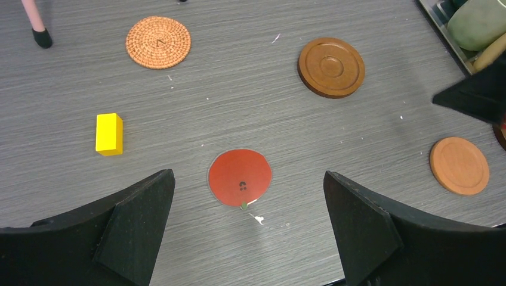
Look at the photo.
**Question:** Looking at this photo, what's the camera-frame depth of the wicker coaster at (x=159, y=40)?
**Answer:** Depth: 0.403 meters.

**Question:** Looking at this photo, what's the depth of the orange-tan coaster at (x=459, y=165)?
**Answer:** Depth: 0.386 meters.

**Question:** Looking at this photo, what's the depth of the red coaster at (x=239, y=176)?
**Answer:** Depth: 0.353 meters.

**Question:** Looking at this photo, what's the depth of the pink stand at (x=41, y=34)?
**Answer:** Depth: 0.366 meters.

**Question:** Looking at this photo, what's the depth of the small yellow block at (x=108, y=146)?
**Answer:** Depth: 0.325 meters.

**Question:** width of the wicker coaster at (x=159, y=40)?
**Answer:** Roughly 0.098 meters.

